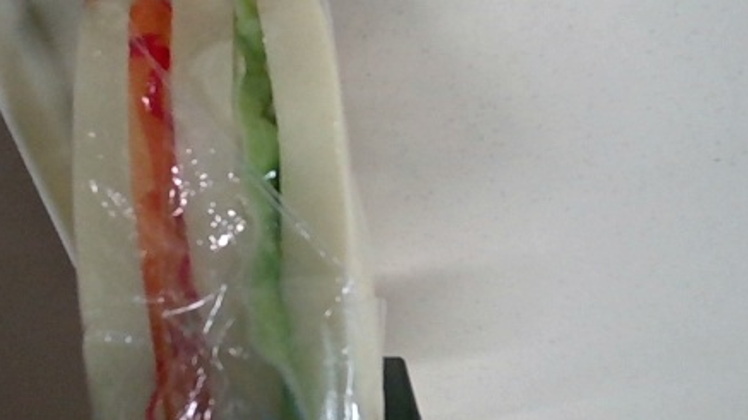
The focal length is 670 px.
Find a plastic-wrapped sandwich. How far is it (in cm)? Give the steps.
Pixel: (230, 311)
Edge pixels: (79, 286), (364, 262)
Apparent span = √((364 − 79)² + (286 − 262)²) = 286 px
True span ≈ 4.6 cm
Depth = focal length × true span ÷ apparent span = 670 × 4.6 ÷ 286 = 10.8 cm
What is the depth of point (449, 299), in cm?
18.6
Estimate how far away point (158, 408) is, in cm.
10.4
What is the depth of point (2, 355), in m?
0.19
